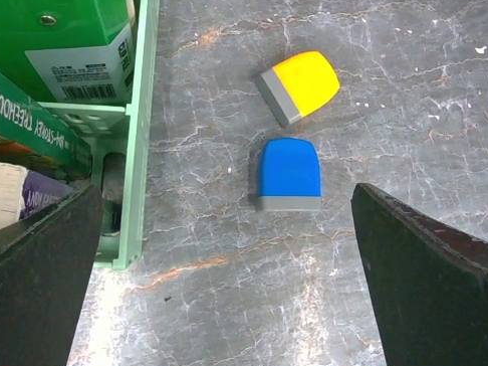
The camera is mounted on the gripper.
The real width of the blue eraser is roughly 0.04 m.
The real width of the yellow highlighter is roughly 0.06 m.
